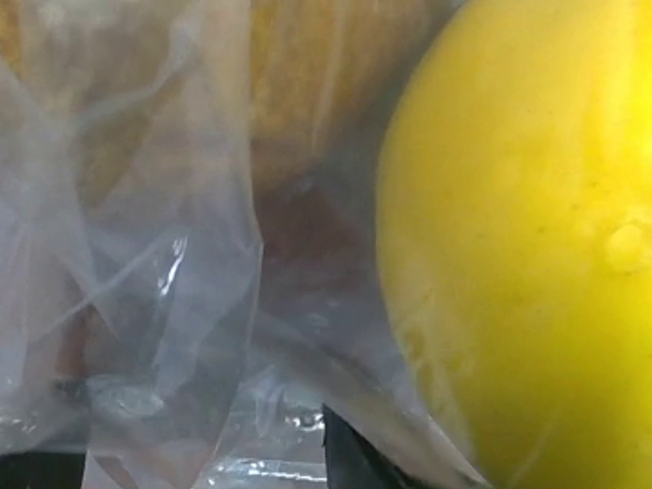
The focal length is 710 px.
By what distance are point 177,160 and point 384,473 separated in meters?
0.063

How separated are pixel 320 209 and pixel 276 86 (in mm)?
24

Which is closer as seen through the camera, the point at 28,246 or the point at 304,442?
the point at 28,246

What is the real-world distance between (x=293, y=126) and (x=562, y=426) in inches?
2.49

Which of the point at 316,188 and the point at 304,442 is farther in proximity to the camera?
the point at 304,442

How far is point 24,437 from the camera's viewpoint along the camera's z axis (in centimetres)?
10.3

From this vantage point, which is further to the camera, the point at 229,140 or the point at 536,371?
the point at 229,140

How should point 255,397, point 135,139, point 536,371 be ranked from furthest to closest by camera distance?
point 255,397 → point 135,139 → point 536,371

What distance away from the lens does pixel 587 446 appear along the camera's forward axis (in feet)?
0.286

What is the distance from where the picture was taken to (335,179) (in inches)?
4.94

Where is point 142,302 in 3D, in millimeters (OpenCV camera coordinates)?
(-36, 11, 137)

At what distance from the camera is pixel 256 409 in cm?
15.5

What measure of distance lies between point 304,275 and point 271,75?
3.8cm

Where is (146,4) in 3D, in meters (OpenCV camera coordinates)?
(-0.028, -0.038, 0.111)

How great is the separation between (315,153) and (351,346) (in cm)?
4.0

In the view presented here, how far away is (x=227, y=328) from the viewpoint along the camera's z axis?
13.8cm

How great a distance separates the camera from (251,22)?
11.3cm

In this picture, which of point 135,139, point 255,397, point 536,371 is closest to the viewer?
point 536,371

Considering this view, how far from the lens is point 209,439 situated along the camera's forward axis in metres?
0.153

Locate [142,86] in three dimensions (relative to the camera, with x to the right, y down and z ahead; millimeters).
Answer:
(-31, -26, 117)

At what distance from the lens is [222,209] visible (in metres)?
0.128

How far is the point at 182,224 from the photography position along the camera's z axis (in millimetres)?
129

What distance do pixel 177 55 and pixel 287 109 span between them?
20 mm
